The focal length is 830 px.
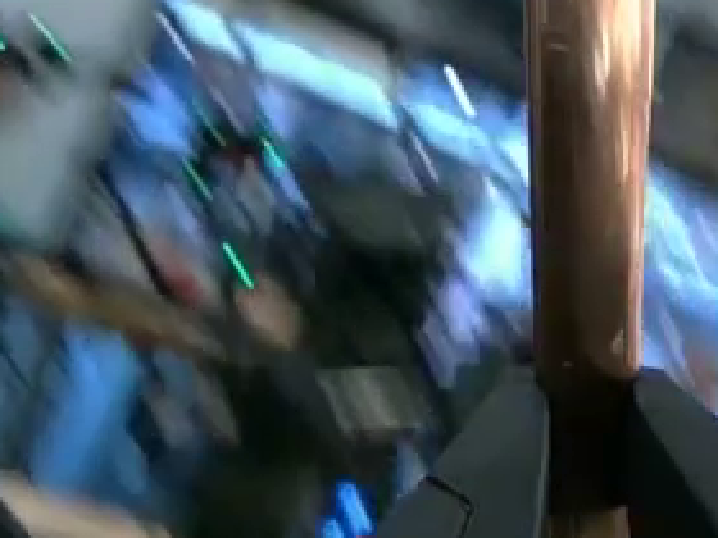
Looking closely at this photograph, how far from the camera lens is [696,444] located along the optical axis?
7.8 centimetres

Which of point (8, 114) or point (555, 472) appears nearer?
point (555, 472)

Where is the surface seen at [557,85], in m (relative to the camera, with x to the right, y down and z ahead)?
(0.023, -0.021, 0.096)

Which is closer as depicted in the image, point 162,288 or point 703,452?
point 703,452

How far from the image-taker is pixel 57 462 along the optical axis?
6.263 ft

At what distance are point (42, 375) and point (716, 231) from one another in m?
3.096

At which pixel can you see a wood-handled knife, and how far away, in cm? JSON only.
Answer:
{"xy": [588, 126], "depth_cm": 9.5}

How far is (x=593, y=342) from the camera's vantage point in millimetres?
97

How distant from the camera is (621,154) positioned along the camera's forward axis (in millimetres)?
97

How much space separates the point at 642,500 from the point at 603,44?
0.171 feet

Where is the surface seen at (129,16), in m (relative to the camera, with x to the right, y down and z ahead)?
(-0.540, -0.611, 2.160)

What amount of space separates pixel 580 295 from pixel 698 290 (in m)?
4.130

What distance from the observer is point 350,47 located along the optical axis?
2726 millimetres

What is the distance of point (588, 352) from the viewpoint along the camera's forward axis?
97 millimetres

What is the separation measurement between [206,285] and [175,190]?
0.898 ft

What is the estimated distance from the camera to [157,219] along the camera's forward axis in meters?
2.050

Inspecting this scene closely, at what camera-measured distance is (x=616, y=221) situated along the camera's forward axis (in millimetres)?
97
